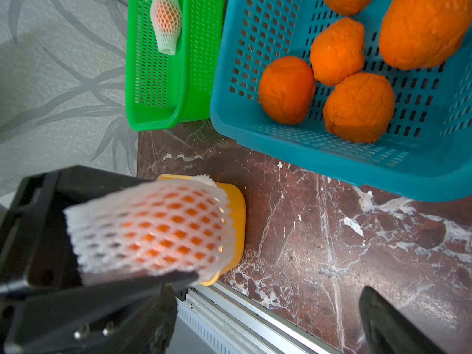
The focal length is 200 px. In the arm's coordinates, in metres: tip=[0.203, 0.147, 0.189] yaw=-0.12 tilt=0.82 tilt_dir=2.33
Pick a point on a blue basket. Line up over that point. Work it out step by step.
Blue basket: pixel (465, 104)
Spot straight below the gripper: (366, 228)
Error right in the image: about 0.081 m
Error up in the image: about 0.104 m
Image right, in the arm's axes = (cos(yaw), sin(yaw)) = (cos(-0.12), sin(-0.12)) = (0.993, -0.120)
Image up, in the arm's axes = (-sin(yaw), cos(yaw)) = (0.120, 0.993)
Move = error right * image right + error up * image up = 0.081 * (0.993, -0.120) + 0.104 * (0.120, 0.993) = (0.093, 0.094) m
New position = tip + move = (0.203, 0.147) + (0.093, 0.094) = (0.296, 0.241) m
Distance to move = sqrt(0.093^2 + 0.094^2) = 0.132 m
Lined up before moving (within 0.02 m)? 0.132 >= 0.02, so no
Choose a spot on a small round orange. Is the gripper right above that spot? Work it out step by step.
Small round orange: pixel (286, 86)
Spot straight below the gripper: (366, 228)
Error right in the image: about -0.065 m
Error up in the image: about 0.151 m
Image right, in the arm's axes = (cos(yaw), sin(yaw)) = (cos(-0.12), sin(-0.12)) = (0.993, -0.120)
Image up, in the arm's axes = (-sin(yaw), cos(yaw)) = (0.120, 0.993)
Move = error right * image right + error up * image up = -0.065 * (0.993, -0.120) + 0.151 * (0.120, 0.993) = (-0.046, 0.158) m
New position = tip + move = (0.203, 0.147) + (-0.046, 0.158) = (0.157, 0.305) m
Distance to move = sqrt((-0.046)^2 + 0.158^2) = 0.165 m
Lined up (within 0.02 m)? 0.165 >= 0.02, so no
